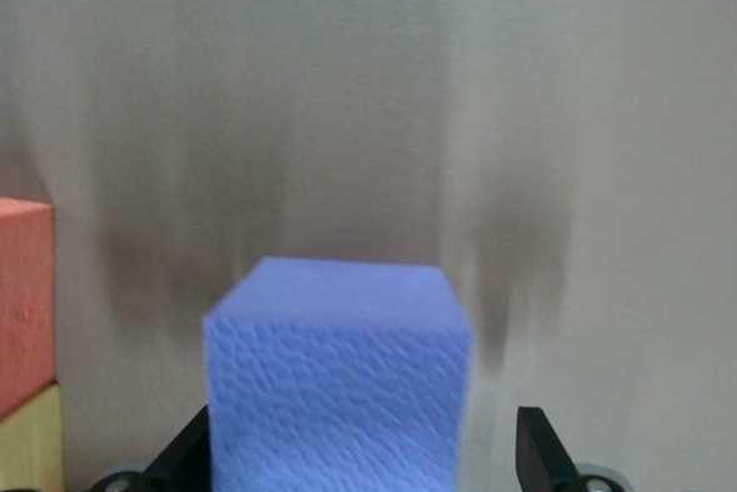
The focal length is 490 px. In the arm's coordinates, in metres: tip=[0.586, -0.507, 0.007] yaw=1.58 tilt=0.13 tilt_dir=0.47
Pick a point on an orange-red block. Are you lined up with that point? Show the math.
Orange-red block: pixel (25, 296)
Going straight down, the gripper lands at: (373, 434)
Gap right in the picture ≈ -0.106 m
Gap up in the picture ≈ 0.052 m
Picture right, in the arm's axes = (cos(yaw), sin(yaw)) = (cos(1.58), sin(1.58)) = (-0.009, 1.000)
Picture up, in the arm's axes = (-sin(yaw), cos(yaw)) = (-1.000, -0.009)
Move = gap right × picture right + gap up × picture up = -0.106 × (-0.009, 1.000) + 0.052 × (-1.000, -0.009) = (-0.051, -0.106) m
Target = tip + move = (0.586, -0.507) + (-0.051, -0.106) = (0.535, -0.613) m
Length of the move = √((-0.051)² + (-0.106)²) = 0.118 m
Lined up (within 0.02 m)? 0.118 ≥ 0.02, so no
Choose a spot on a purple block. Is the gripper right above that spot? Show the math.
Purple block: pixel (337, 394)
Going straight down, the gripper lands at: (373, 434)
Gap right in the picture ≈ -0.007 m
Gap up in the picture ≈ 0.040 m
Picture right, in the arm's axes = (cos(yaw), sin(yaw)) = (cos(1.58), sin(1.58)) = (-0.009, 1.000)
Picture up, in the arm's axes = (-sin(yaw), cos(yaw)) = (-1.000, -0.009)
Move = gap right × picture right + gap up × picture up = -0.007 × (-0.009, 1.000) + 0.040 × (-1.000, -0.009) = (-0.040, -0.007) m
Target = tip + move = (0.586, -0.507) + (-0.040, -0.007) = (0.546, -0.514) m
Length of the move = √((-0.040)² + (-0.007)²) = 0.041 m
Lined up (within 0.02 m)? 0.041 ≥ 0.02, so no
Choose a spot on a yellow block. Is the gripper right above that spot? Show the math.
Yellow block: pixel (25, 445)
Going straight down, the gripper lands at: (373, 434)
Gap right in the picture ≈ -0.112 m
Gap up in the picture ≈ 0.003 m
Picture right, in the arm's axes = (cos(yaw), sin(yaw)) = (cos(1.58), sin(1.58)) = (-0.009, 1.000)
Picture up, in the arm's axes = (-sin(yaw), cos(yaw)) = (-1.000, -0.009)
Move = gap right × picture right + gap up × picture up = -0.112 × (-0.009, 1.000) + 0.003 × (-1.000, -0.009) = (-0.002, -0.112) m
Target = tip + move = (0.586, -0.507) + (-0.002, -0.112) = (0.584, -0.619) m
Length of the move = √((-0.002)² + (-0.112)²) = 0.112 m
Lined up (within 0.02 m)? 0.112 ≥ 0.02, so no
